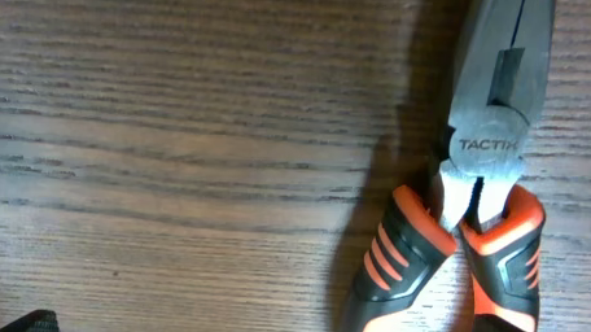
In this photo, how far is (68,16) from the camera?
90mm

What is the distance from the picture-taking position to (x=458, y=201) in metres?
0.098

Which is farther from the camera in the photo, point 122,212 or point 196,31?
point 122,212

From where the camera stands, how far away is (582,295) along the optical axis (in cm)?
13.2

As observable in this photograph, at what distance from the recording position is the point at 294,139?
0.105 meters

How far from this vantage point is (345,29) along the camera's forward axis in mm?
94

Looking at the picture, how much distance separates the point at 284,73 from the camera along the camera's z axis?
0.321 ft

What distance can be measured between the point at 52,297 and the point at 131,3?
9.7 centimetres

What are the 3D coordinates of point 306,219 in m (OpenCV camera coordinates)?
(0.003, 0.015, 0.116)

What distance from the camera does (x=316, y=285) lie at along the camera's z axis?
0.128 metres

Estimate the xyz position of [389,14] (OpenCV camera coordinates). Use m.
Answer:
(0.020, -0.032, 0.093)

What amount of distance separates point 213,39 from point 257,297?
7.8cm

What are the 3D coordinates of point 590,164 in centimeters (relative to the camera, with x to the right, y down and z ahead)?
(7.4, 0.0, 11.1)

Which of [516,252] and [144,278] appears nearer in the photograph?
[516,252]

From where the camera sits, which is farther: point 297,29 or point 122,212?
point 122,212

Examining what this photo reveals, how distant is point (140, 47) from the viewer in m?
0.094

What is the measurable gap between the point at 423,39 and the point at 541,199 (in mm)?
55

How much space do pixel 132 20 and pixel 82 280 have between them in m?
0.082

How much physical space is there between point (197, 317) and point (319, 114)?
78mm

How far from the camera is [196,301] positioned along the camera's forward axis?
130 millimetres
